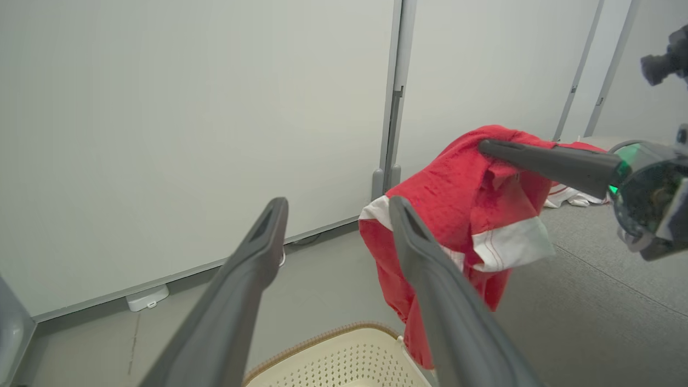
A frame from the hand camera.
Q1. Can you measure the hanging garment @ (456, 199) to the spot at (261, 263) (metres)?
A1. The distance is about 0.153 metres.

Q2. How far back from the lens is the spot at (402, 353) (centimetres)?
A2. The camera is 45.3 centimetres from the spot at (402, 353).

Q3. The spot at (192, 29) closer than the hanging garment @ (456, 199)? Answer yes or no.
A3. no

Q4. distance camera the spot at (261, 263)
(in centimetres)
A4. The spot at (261, 263) sits about 7.8 centimetres away.

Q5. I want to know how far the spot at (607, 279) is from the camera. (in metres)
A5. Roughly 0.345 metres.

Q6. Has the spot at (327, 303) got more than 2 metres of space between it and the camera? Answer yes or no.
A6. no

